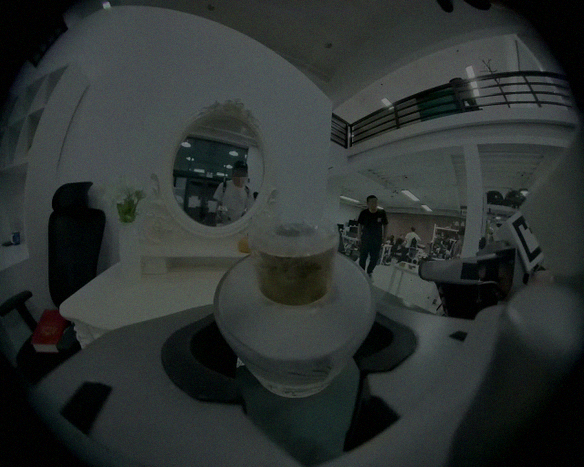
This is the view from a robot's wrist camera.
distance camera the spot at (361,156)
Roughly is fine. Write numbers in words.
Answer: Two hundred fifty-two centimetres.
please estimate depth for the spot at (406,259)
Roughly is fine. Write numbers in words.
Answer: Four hundred thirty-three centimetres.
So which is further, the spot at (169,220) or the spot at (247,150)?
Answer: The spot at (247,150).
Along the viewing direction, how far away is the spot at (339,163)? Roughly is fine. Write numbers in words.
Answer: Two hundred eighty-one centimetres.
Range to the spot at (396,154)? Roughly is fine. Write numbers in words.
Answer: One hundred ninety-two centimetres.
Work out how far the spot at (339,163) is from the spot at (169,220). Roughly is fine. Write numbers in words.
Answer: Three hundred nineteen centimetres.
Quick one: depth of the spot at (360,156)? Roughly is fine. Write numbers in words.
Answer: Two hundred fifty-four centimetres.
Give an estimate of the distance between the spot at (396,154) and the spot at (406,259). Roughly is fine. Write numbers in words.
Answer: Four hundred twenty-one centimetres.
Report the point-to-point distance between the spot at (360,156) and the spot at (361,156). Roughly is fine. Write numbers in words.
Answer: Two centimetres.
